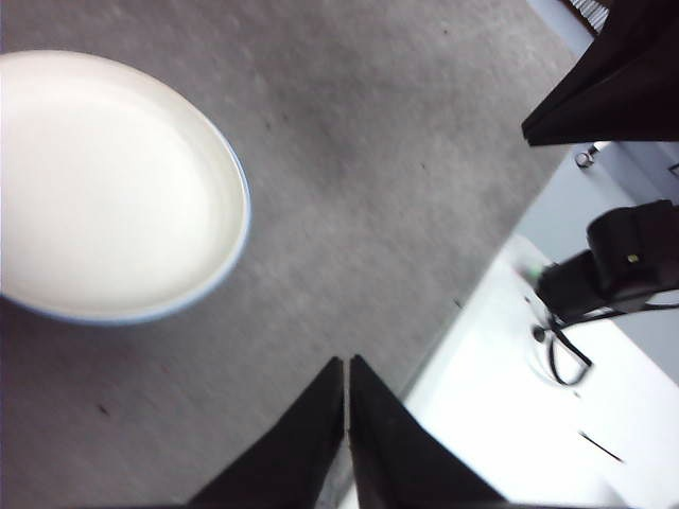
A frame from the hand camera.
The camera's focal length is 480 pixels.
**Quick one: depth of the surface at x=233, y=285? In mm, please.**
About 376 mm.

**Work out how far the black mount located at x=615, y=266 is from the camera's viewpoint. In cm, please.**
About 45.6 cm.

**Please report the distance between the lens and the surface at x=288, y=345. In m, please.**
About 0.376 m.

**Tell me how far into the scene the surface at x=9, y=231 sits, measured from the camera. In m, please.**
About 0.261 m.

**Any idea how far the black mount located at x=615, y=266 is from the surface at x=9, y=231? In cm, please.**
About 47.8 cm.

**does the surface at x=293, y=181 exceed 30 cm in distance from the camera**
Yep.

